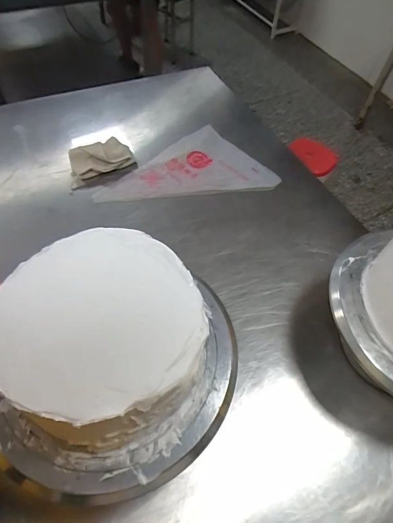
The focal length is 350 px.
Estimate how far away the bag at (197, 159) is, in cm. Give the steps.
Edges: (93, 196), (280, 180)
Physical span ~ 43.4 cm
Span in pixels = sqrt((280 - 93)**2 + (196 - 180)**2) = 188 px
Depth = focal length * physical span / span in pixels = 350 * 43.4 / 188 = 80.8 cm
